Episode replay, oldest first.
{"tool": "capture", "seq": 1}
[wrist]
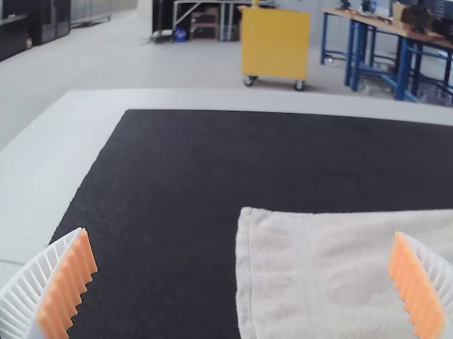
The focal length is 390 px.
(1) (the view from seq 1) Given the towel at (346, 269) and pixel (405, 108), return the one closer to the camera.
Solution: the towel at (346, 269)
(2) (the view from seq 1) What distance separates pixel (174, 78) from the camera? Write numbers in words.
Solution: three hundred fifty centimetres
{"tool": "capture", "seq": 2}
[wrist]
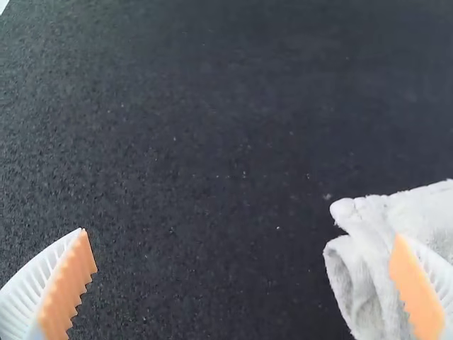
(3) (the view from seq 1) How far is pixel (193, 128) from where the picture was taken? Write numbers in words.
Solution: seventy-six centimetres
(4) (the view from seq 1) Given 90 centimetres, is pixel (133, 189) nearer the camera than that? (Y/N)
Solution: Y
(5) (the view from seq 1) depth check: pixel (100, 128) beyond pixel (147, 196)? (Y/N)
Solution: Y
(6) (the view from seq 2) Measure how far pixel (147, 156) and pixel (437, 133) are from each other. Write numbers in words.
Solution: twenty centimetres
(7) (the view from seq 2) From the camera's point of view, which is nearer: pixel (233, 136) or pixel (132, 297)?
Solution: pixel (132, 297)
